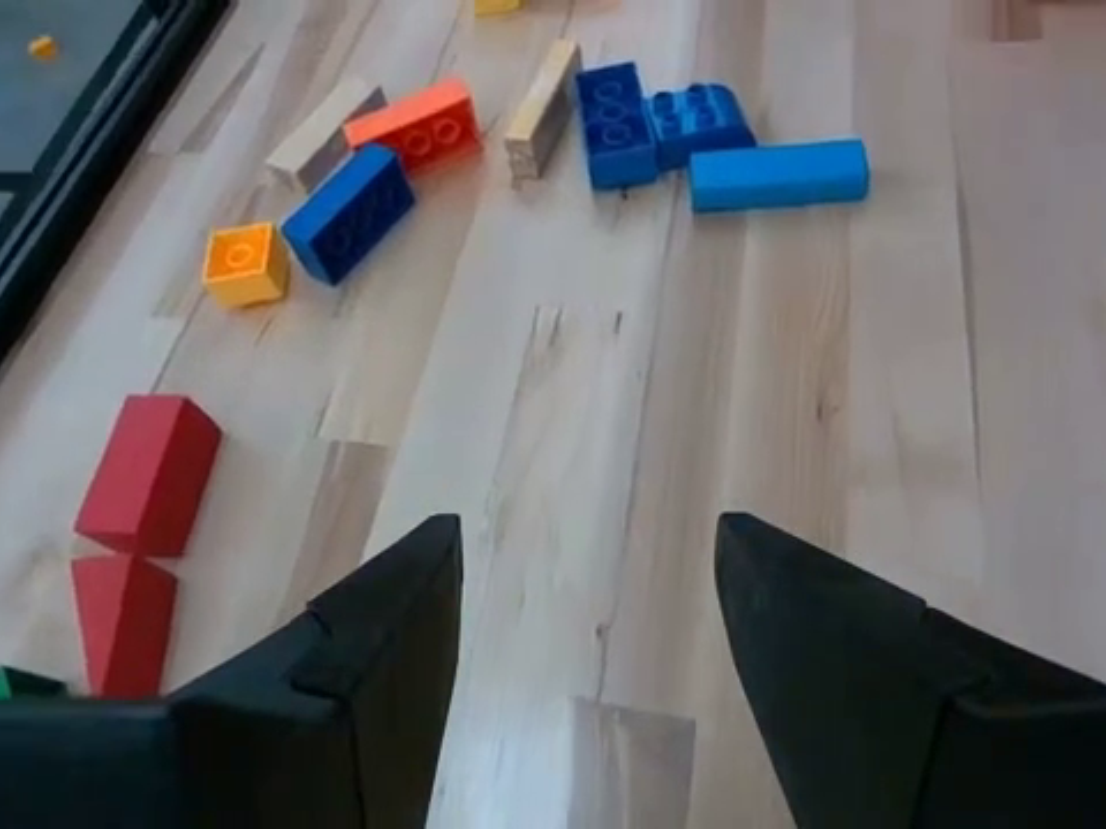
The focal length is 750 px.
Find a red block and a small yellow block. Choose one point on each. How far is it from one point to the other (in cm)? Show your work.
Red block: at (139, 507), depth ≈ 28.5 cm
Small yellow block: at (247, 265), depth ≈ 35.5 cm
Offset across the image ≈ 10.9 cm
Depth offset = 35.5 - 28.5 = 7.0 cm
Total distance = √(offset across the image² + depth offset²) = √(10.9² + 7.0²) = 13.0 cm
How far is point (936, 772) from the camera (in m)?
0.059
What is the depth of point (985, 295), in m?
0.299
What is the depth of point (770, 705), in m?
0.088
